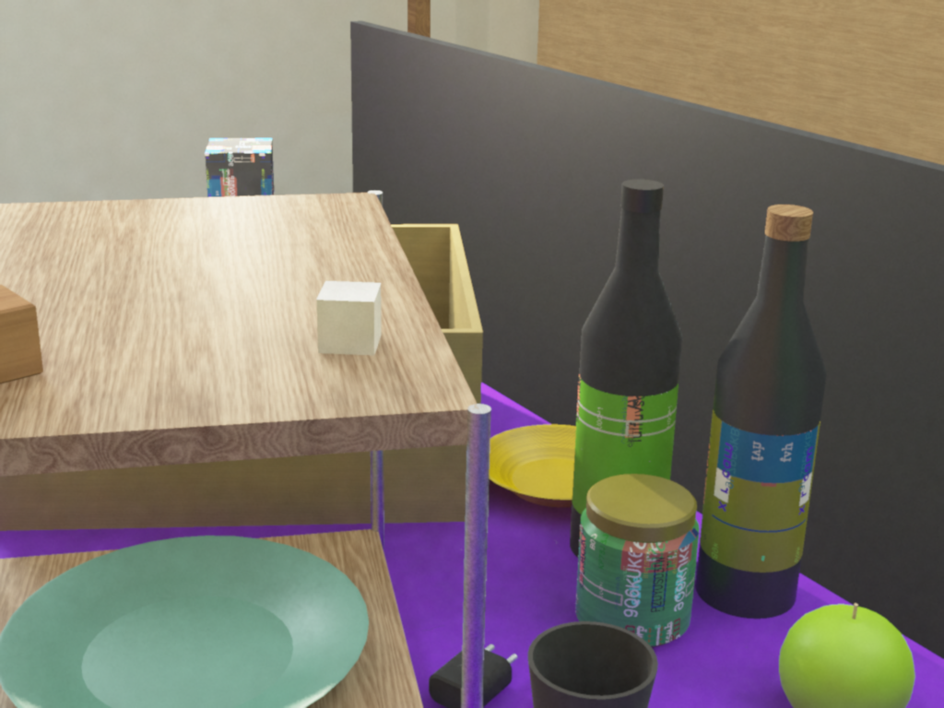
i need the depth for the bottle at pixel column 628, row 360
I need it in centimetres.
93.3 centimeters
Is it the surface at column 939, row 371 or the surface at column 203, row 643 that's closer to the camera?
The surface at column 203, row 643
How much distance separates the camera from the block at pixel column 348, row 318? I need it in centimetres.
62.2 centimeters
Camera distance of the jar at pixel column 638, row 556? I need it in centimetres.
86.9 centimeters
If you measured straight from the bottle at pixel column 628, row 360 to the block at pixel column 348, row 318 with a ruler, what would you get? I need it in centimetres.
35.7 centimeters
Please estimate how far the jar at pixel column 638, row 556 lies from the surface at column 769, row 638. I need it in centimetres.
13.1 centimeters
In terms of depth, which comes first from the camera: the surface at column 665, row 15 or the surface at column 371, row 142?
The surface at column 371, row 142
